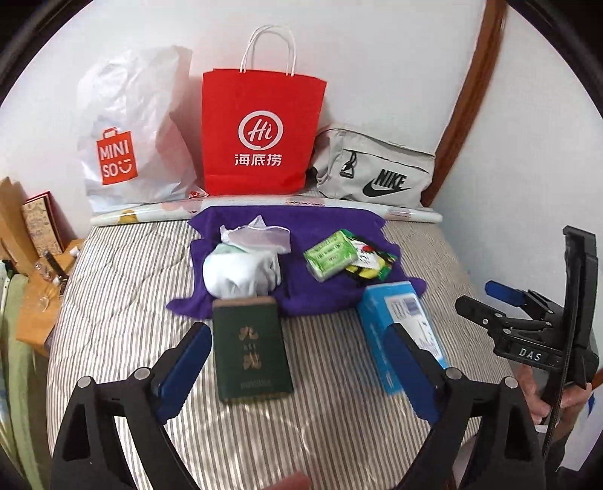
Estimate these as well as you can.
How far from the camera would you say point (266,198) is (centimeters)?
44.7 cm
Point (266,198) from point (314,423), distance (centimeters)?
39.9 cm
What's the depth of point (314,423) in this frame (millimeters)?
242 mm
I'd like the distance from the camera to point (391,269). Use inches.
16.1 in
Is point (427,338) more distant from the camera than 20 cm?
Yes
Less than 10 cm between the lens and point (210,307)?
No
